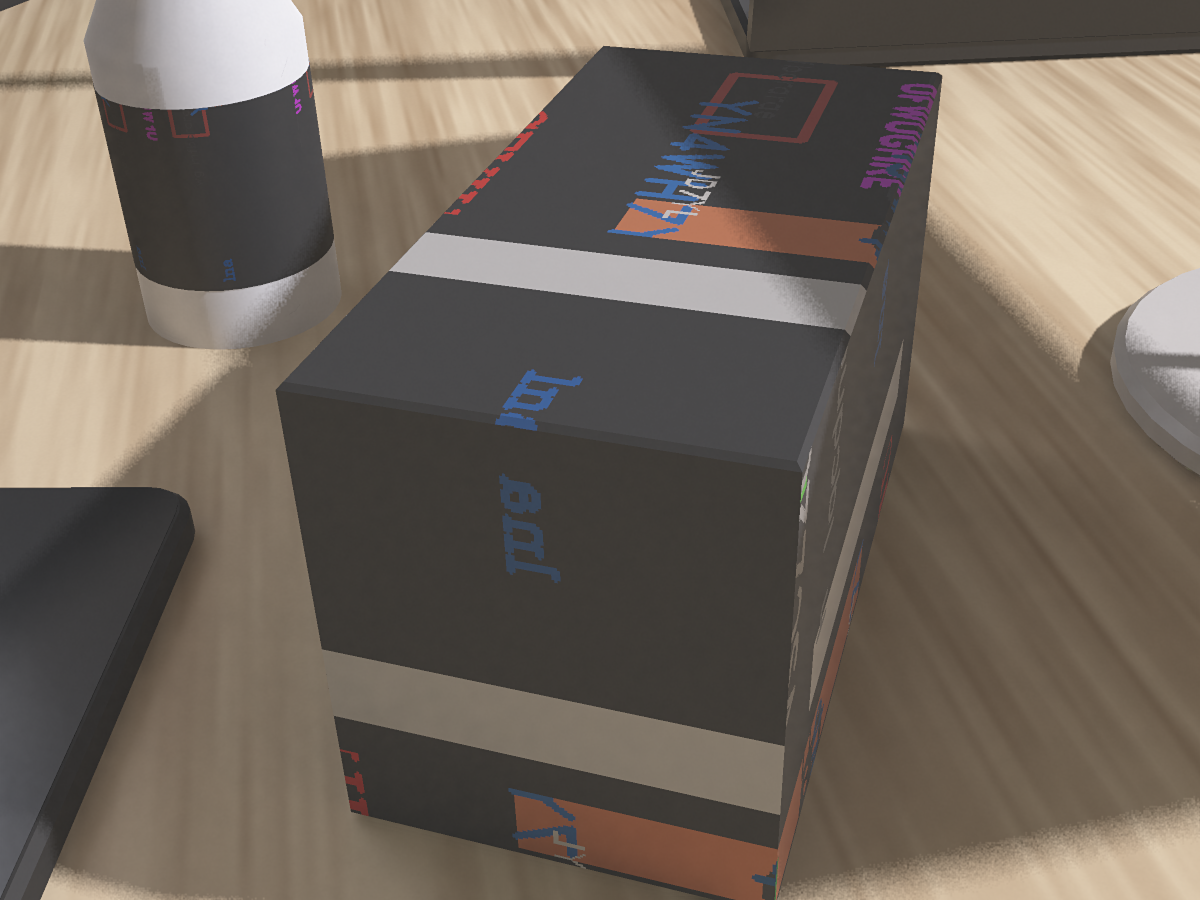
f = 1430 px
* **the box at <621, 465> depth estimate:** 0.161 m.
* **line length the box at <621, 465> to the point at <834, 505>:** 0.041 m.
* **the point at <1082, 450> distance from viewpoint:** 0.286 m.
